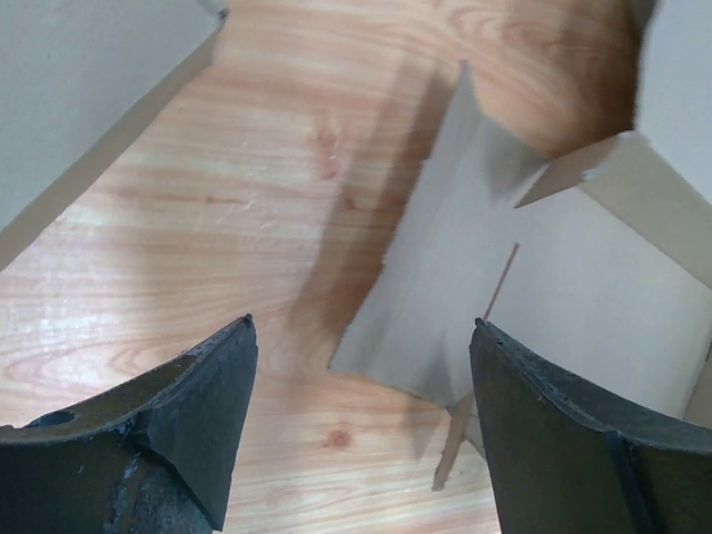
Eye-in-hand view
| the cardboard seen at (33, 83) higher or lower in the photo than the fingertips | Higher. |
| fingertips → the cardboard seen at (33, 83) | 0.134 meters. |
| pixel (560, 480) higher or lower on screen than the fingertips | Lower. |
